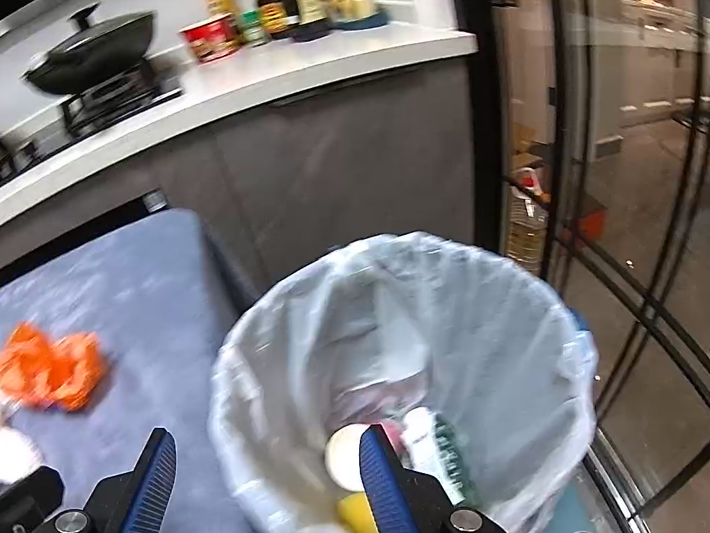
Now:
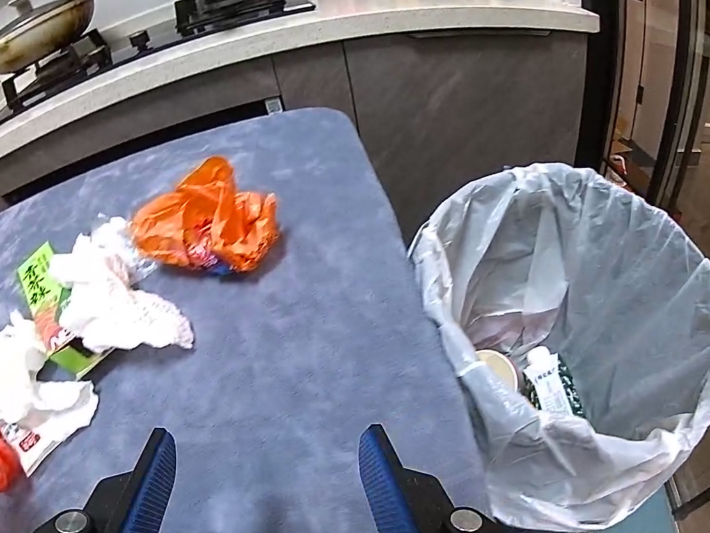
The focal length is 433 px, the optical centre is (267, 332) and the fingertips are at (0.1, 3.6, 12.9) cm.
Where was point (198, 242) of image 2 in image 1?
[36, 387]
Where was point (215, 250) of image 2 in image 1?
[47, 394]
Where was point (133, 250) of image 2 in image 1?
out of view
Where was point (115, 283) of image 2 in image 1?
out of view
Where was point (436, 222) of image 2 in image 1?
[239, 335]
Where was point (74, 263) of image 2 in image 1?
out of view
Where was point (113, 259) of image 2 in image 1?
out of view
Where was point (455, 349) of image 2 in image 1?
[230, 472]
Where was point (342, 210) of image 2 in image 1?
[164, 331]
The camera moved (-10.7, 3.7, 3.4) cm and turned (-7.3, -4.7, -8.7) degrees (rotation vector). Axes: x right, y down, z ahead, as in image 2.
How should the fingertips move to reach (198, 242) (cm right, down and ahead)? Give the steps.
Match in image 1: (36, 387)
Lens distortion: too large to triangulate
Depth by eye ≈ 27.6 cm
Right of the camera ≈ -4.5 cm
Down from the camera ≈ -5.9 cm
From the fingertips = (right, down, depth) - fingertips = (-4.5, -5.9, 27.6) - (0.1, 3.6, 12.9) = (-4.6, -9.5, 14.7) cm
Would closing now pinch that exact spot? no
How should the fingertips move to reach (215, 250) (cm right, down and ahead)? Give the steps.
Match in image 1: (47, 394)
Lens distortion: too large to triangulate
Depth by eye ≈ 25.8 cm
Right of the camera = (x - centre x) * depth / focal length = (215 - 267) * 25.8 / 433 = -3.1 cm
Down from the camera = (y - centre y) * depth / focal length = (250 - 332) * 25.8 / 433 = -4.9 cm
From the fingertips = (right, down, depth) - fingertips = (-3.1, -4.9, 25.8) - (0.1, 3.6, 12.9) = (-3.2, -8.5, 12.9) cm
Would closing now pinch that exact spot? no
